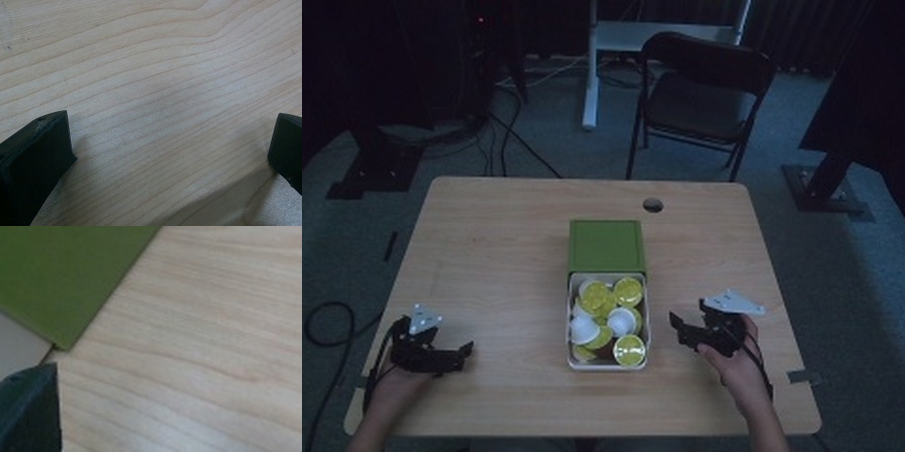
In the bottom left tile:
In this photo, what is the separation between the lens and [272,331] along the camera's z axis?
0.19 m

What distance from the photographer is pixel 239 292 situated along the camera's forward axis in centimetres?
21.2

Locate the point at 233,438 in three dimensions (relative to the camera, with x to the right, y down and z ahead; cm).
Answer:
(3.0, 3.7, 16.2)

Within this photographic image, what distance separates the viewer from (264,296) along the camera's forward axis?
0.685 ft

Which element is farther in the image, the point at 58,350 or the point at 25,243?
the point at 58,350

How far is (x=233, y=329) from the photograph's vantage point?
0.20 meters

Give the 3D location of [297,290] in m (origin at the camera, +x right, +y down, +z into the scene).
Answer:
(0.068, -0.022, 0.210)

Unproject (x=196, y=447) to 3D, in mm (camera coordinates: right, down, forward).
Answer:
(17, 40, 161)

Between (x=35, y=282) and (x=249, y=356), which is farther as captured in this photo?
(x=249, y=356)

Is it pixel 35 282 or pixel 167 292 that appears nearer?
pixel 35 282

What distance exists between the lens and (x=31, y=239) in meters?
0.15

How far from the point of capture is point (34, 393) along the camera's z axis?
3.30 inches

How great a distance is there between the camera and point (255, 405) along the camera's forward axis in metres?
0.17

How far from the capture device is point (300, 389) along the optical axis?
173mm

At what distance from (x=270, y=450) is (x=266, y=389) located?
27 mm

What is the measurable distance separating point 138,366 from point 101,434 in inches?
1.36

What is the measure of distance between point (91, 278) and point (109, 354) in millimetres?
33

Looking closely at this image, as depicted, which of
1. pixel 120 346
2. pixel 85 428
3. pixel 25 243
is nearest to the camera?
pixel 25 243

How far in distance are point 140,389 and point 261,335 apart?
0.190 feet

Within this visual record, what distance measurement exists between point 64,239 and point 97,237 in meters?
0.03

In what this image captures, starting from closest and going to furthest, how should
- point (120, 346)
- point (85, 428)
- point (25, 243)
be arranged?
1. point (25, 243)
2. point (85, 428)
3. point (120, 346)

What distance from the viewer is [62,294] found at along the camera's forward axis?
17.7cm

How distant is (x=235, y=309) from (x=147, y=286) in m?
0.04
